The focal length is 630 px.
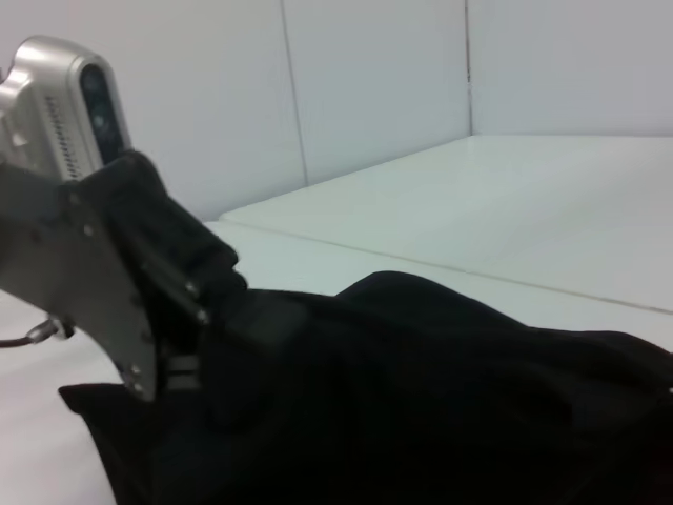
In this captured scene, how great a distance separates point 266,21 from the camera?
0.890 m

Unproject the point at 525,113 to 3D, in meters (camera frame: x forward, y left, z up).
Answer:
(1.127, -0.321, 0.248)

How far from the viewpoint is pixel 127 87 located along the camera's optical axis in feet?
2.574

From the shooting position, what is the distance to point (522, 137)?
1149mm

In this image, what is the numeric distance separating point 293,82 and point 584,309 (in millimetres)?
619

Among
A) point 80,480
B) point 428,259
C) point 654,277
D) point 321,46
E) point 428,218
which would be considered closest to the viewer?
point 80,480

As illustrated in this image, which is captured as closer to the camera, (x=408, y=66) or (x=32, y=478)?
(x=32, y=478)

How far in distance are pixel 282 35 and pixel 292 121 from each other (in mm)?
121

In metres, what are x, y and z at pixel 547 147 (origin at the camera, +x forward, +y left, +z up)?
(1.033, -0.330, 0.172)

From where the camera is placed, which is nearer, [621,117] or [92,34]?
[92,34]

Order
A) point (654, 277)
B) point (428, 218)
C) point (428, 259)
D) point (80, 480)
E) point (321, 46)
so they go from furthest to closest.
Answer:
point (321, 46) > point (428, 218) > point (428, 259) > point (654, 277) > point (80, 480)

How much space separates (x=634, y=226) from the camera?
2.002ft

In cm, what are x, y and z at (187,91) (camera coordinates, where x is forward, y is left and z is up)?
(83.5, 20.2, 21.3)

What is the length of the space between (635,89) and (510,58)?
0.736 feet

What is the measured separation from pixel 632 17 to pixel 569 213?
0.447m

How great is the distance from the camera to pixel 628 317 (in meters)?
0.431

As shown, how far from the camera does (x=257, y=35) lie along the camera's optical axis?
34.83 inches

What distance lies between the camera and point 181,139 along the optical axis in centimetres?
84.3

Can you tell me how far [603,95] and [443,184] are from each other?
338 mm

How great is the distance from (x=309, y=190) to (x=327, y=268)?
0.384 m

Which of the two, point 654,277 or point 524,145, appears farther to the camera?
point 524,145

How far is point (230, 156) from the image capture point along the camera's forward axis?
0.896 m

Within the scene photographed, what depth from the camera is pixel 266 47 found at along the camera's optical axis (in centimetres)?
89.9
